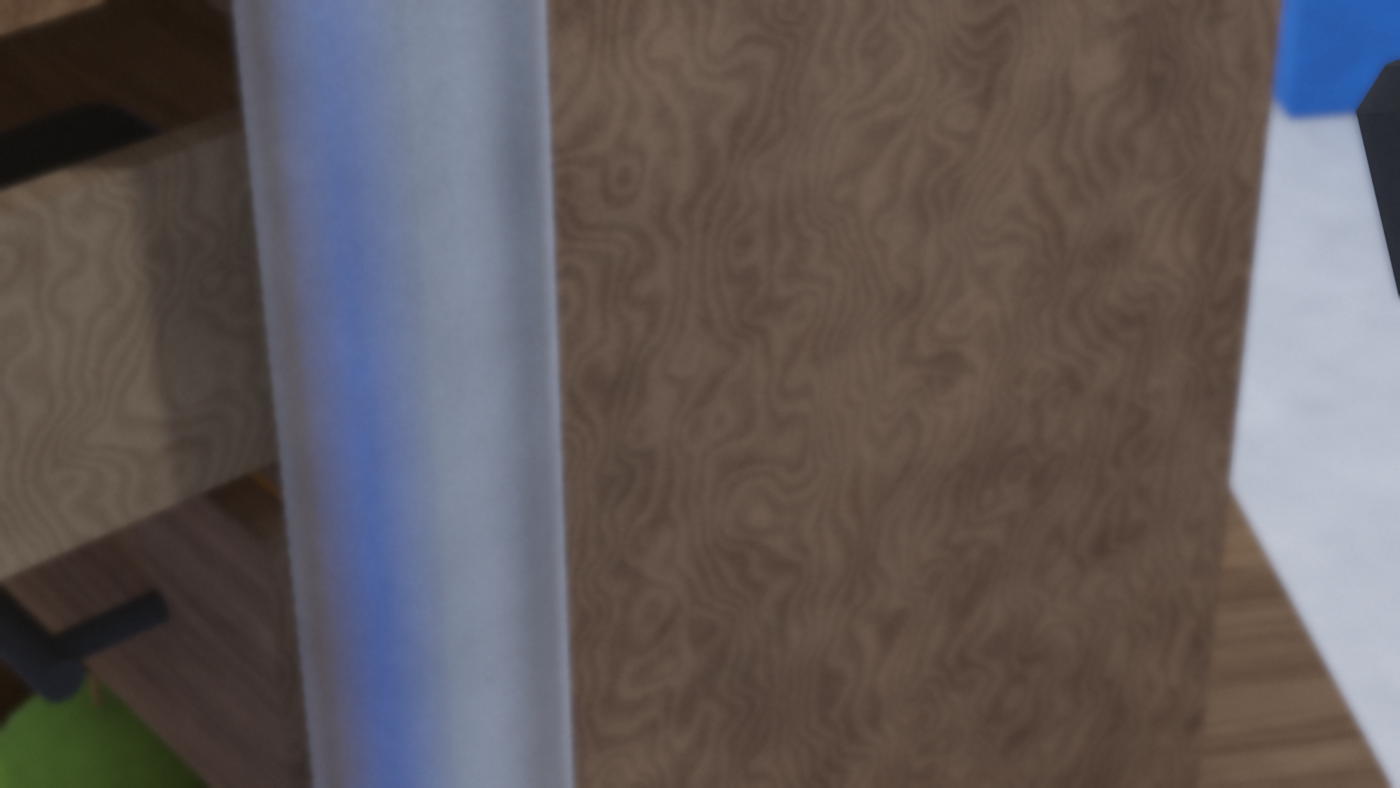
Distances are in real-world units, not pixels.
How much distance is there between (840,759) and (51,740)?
8.14 inches

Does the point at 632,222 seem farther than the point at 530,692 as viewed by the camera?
Yes

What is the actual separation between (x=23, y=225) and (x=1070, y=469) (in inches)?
11.77

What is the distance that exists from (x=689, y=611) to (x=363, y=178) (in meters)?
0.240

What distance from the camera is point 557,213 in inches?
22.13

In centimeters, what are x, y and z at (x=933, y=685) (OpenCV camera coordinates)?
(5.9, 7.3, 71.6)

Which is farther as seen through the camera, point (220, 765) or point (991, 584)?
point (991, 584)

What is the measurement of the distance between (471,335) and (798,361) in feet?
0.650

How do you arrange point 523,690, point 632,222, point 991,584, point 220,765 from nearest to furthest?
point 523,690
point 632,222
point 220,765
point 991,584

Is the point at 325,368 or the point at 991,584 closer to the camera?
the point at 325,368

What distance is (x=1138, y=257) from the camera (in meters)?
0.695

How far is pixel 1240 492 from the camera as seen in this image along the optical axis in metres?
2.036

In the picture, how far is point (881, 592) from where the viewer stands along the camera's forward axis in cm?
68.5

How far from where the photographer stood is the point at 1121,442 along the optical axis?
72.4 cm

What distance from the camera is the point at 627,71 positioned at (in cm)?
55.8

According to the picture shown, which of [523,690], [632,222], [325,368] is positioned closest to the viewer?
[325,368]

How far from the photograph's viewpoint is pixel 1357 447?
2081 mm

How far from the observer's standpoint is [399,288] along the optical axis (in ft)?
1.413

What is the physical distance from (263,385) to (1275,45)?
27.4 centimetres

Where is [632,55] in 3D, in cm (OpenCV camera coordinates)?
(-1.3, -6.6, 55.7)

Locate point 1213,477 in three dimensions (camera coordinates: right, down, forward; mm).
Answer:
(137, 22, 759)

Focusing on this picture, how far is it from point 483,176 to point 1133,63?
0.275m

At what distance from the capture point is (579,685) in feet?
2.059
